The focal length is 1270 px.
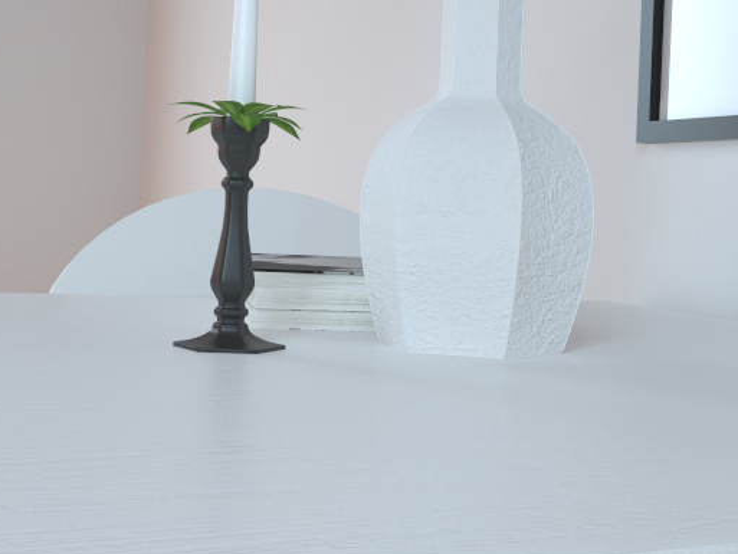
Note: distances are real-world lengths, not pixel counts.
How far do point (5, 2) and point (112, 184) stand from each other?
1.76 ft

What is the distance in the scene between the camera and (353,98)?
6.60 ft

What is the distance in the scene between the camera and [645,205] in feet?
4.22

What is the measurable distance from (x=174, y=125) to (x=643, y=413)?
2584 mm

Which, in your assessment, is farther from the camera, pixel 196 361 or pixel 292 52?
pixel 292 52

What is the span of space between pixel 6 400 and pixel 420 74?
1319mm

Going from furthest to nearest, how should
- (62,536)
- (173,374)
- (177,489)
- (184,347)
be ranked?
(184,347)
(173,374)
(177,489)
(62,536)

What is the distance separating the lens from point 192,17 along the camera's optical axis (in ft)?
9.62

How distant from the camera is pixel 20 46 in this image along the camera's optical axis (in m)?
3.22

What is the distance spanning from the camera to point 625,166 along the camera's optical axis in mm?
1322

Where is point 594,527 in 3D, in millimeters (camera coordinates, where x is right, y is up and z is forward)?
(62, -69, 357)

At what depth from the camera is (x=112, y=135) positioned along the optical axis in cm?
333

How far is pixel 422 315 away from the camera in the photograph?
75 cm

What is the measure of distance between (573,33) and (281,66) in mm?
1010

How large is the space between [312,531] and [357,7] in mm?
1737

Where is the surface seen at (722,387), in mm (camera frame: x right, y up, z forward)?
(183, -57, 662)

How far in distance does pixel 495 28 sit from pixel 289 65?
156cm

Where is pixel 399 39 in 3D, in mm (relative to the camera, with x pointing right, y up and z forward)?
(44, 349, 1855)

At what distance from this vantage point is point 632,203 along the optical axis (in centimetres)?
131

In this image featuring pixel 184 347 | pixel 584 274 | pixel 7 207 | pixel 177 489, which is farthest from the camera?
pixel 7 207

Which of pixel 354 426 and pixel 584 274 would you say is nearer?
pixel 354 426

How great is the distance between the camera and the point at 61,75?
326cm

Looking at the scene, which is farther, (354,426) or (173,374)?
(173,374)
